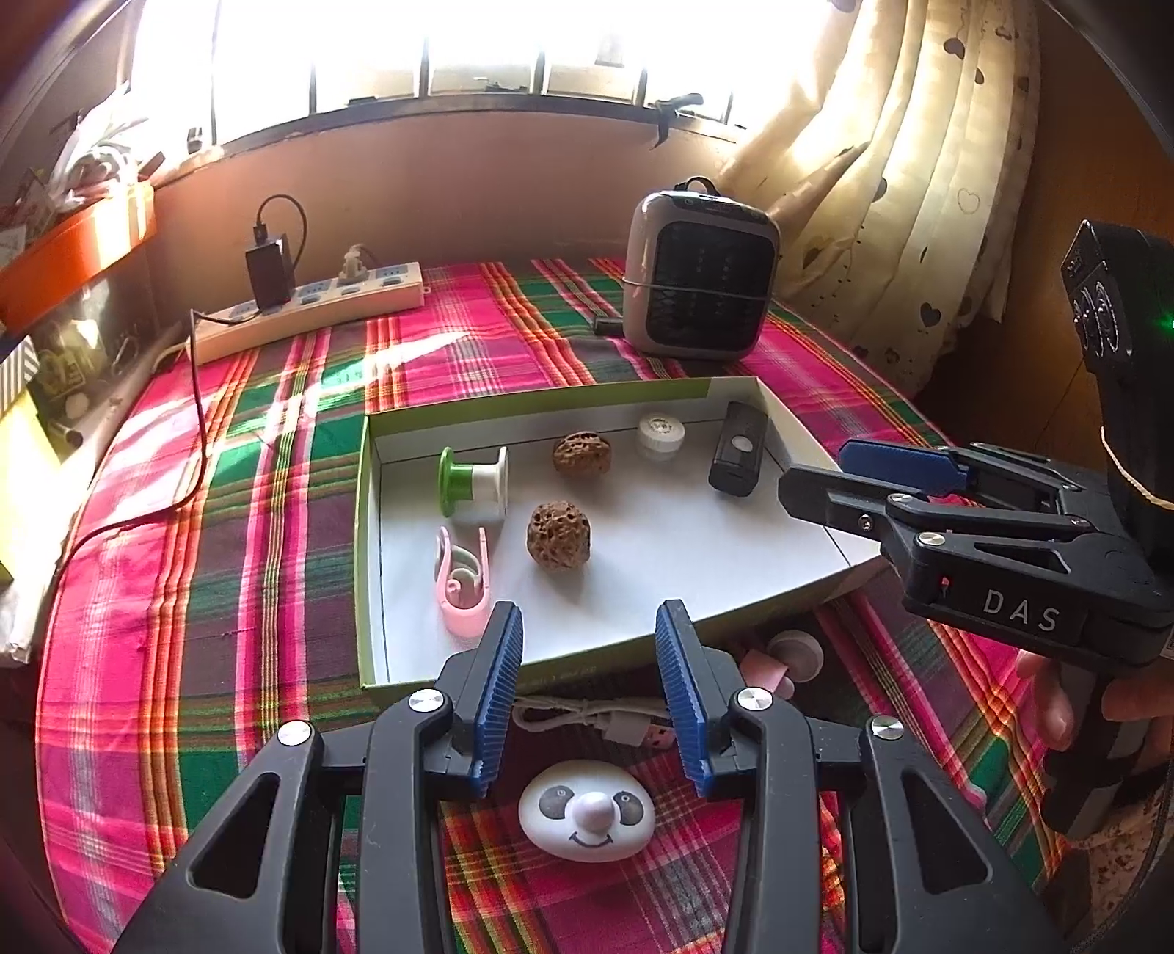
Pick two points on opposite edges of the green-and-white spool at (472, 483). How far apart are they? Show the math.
Physical span ≈ 3.1 cm
Edges: (438, 483), (507, 483)
Span in pixels = 507 - 438 = 69 px
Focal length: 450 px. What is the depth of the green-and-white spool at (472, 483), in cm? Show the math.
Depth = focal length * physical span / span in pixels = 450 * 3.1 / 69 = 20.2 cm
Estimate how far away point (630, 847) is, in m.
0.11
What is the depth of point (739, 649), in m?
0.18
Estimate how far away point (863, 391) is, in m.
0.37
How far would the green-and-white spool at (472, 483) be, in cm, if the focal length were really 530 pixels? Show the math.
Depth = focal length * physical span / span in pixels = 530 * 3.1 / 69 = 23.8 cm
